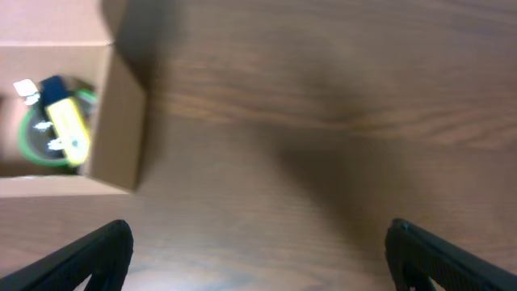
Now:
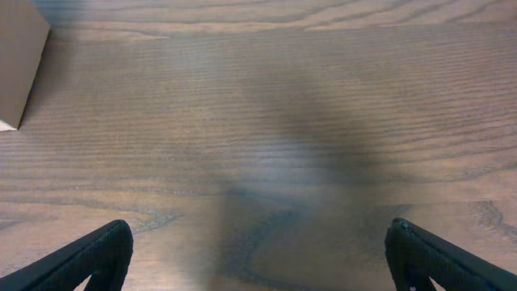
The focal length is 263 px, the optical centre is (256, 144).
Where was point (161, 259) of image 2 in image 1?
out of view
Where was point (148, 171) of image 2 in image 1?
[226, 240]
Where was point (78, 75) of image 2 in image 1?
[171, 148]
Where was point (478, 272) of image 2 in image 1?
on the gripper
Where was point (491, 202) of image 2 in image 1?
out of view
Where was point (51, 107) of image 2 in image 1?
[154, 174]
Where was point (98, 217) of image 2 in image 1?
[194, 269]
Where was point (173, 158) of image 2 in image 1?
[243, 233]
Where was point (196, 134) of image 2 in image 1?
[259, 216]
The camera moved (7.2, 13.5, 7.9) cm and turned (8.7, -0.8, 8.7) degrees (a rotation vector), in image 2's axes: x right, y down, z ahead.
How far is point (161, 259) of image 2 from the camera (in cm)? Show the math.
Match in image 1: out of view, so can't triangulate
Depth by eye ≈ 16.8 cm
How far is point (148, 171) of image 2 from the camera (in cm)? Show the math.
Match in image 1: (226, 240)
Lens distortion: small
Corrected for the turn = (226, 240) rotated by (-8.7, 0.8, -8.7) degrees = (247, 292)
Shift in y = 292 − 171 = 121 px
Pixels from centre = 292 − 144 = 148 px
Depth = (focal length × move down − pixels from centre × move ahead) ÷ shift = (263 × 13.5 − 148 × 7.9) ÷ 121 = (3550.5 − 1169.2) ÷ 121 = 2381.3 ÷ 121 = 19.7 cm
